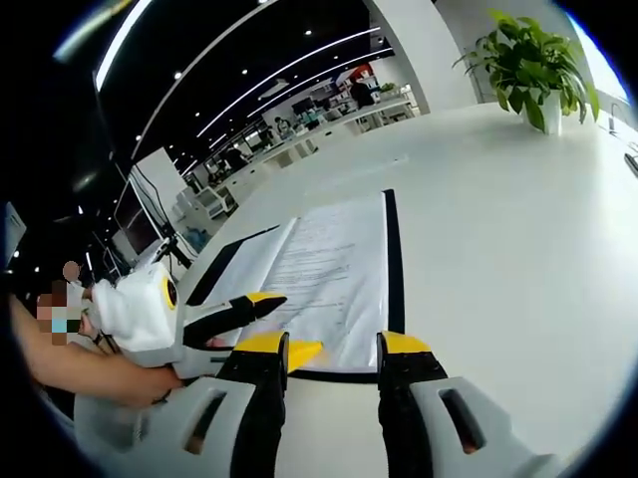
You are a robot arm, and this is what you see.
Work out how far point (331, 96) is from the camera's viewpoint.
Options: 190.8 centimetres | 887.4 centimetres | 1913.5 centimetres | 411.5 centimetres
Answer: 411.5 centimetres
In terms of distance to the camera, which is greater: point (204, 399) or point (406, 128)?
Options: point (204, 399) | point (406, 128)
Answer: point (406, 128)
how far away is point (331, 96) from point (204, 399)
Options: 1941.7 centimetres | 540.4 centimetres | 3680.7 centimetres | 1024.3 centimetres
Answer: 540.4 centimetres
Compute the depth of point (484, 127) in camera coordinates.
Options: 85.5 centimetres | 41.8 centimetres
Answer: 41.8 centimetres
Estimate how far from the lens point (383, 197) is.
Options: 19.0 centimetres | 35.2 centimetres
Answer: 35.2 centimetres
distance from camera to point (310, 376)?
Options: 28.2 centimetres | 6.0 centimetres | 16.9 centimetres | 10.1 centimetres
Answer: 16.9 centimetres
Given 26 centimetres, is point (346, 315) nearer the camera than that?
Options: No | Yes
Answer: Yes
